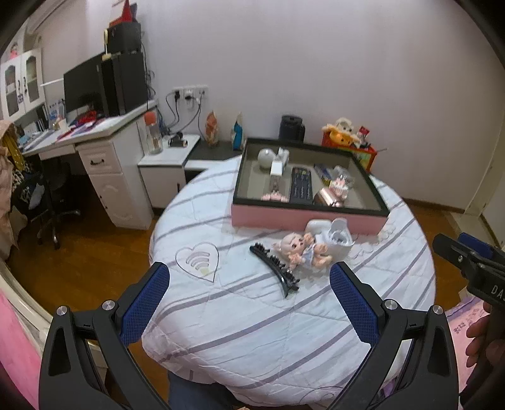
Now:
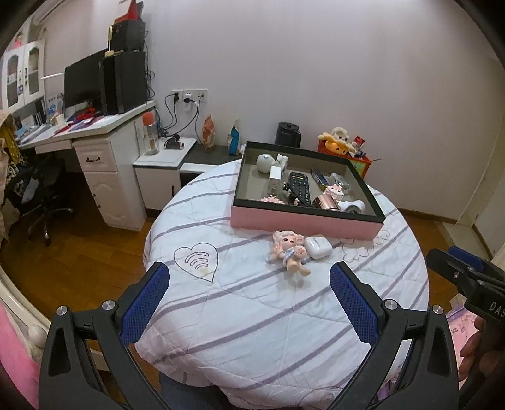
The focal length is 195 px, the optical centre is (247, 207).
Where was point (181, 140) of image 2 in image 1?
[184, 138]
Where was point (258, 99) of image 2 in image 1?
[260, 93]
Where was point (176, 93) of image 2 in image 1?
[177, 91]
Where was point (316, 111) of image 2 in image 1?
[319, 103]
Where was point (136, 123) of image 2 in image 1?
[138, 123]
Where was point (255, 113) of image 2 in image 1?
[257, 107]
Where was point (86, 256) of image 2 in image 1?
[94, 257]
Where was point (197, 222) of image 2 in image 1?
[198, 222]
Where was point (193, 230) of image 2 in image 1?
[194, 230]
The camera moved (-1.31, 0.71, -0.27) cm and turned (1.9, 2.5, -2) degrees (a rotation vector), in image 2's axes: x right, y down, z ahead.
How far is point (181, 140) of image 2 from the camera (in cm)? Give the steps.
In image 1: (184, 138)
Lens distortion: too large to triangulate
Estimated depth ≈ 121.7 cm
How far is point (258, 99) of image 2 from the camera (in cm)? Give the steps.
In image 1: (260, 93)
Lens distortion: too large to triangulate
Estimated depth ≈ 108.6 cm
